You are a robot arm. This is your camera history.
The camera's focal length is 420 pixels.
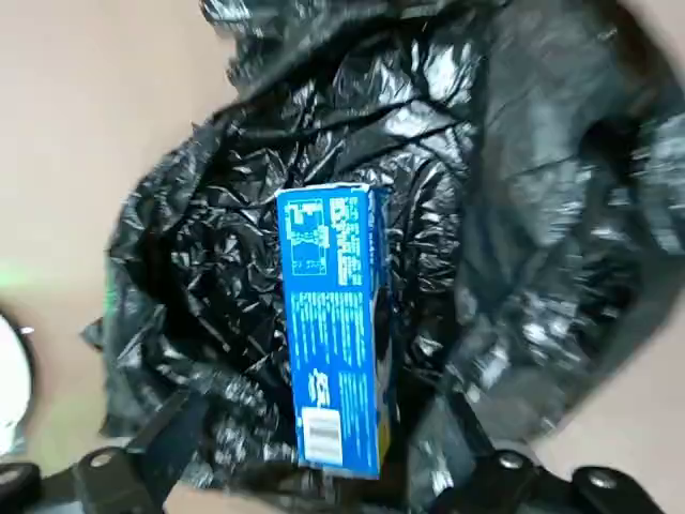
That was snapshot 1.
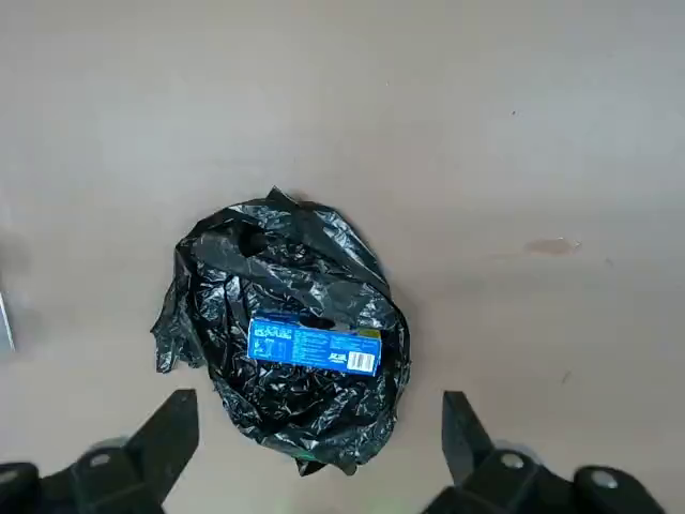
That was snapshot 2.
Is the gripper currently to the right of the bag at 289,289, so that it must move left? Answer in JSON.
{"estimate": true}
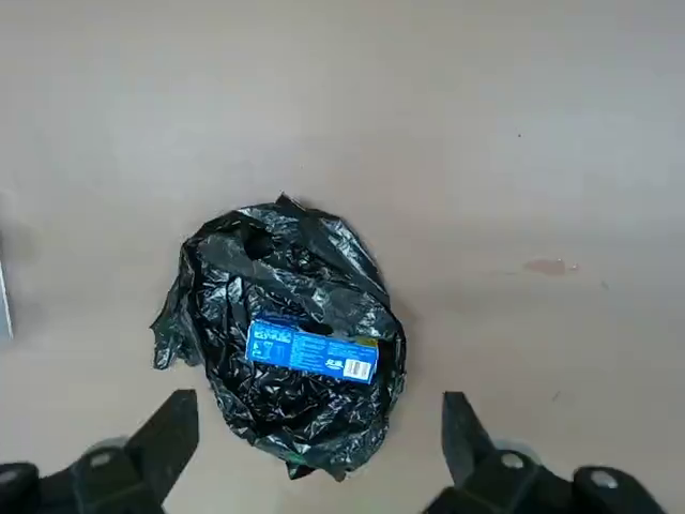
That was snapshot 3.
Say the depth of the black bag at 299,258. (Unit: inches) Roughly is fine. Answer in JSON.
{"estimate_in": 20}
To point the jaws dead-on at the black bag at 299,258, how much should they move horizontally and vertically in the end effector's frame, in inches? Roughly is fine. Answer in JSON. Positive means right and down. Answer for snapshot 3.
{"right_in": -2, "down_in": 0}
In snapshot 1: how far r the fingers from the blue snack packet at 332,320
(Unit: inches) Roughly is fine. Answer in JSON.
{"estimate_in": 4}
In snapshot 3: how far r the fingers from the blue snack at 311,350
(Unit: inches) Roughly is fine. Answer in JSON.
{"estimate_in": 16}
